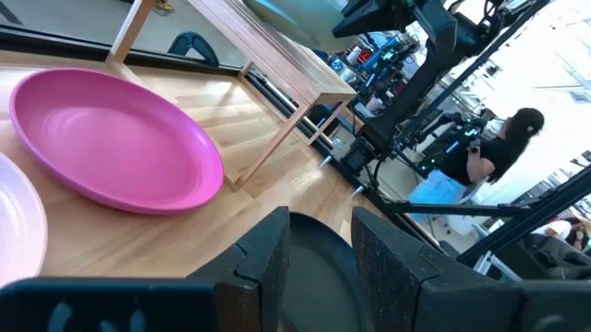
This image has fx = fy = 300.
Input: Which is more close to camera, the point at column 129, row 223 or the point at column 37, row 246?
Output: point at column 37, row 246
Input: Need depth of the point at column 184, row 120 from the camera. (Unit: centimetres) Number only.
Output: 38.4
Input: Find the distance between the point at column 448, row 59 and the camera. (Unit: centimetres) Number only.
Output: 53.5
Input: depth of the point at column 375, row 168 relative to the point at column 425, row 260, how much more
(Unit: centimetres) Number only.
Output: 68.0
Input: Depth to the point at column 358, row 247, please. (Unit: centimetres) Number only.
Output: 9.6
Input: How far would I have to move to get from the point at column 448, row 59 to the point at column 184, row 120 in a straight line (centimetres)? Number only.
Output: 46.4
